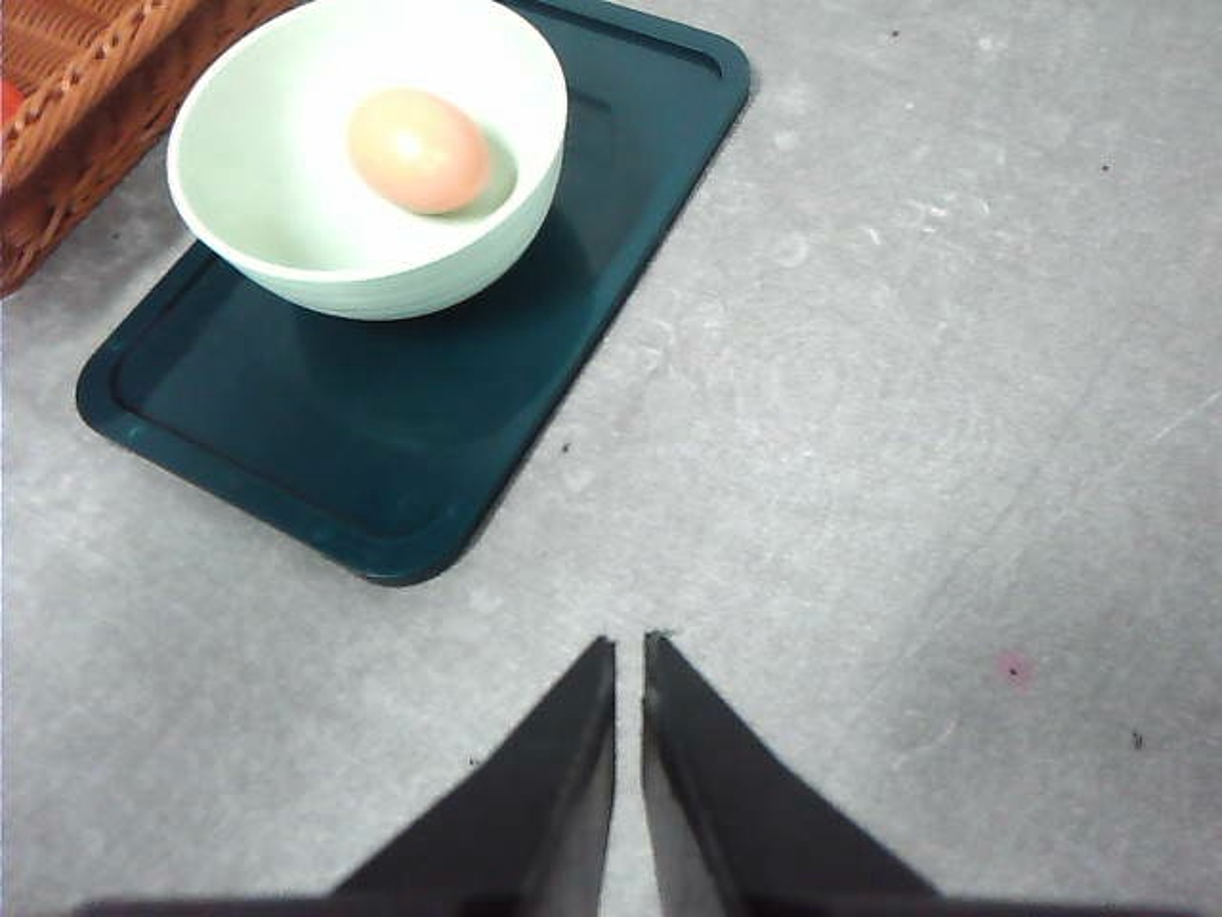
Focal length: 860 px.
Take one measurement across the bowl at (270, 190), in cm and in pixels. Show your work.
Real size ≈ 12.6 cm
Opposite edges: (168, 159), (560, 159)
Size in pixels = 560 - 168 = 392 px
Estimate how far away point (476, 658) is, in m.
0.27
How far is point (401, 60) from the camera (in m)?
0.33
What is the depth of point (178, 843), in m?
0.25
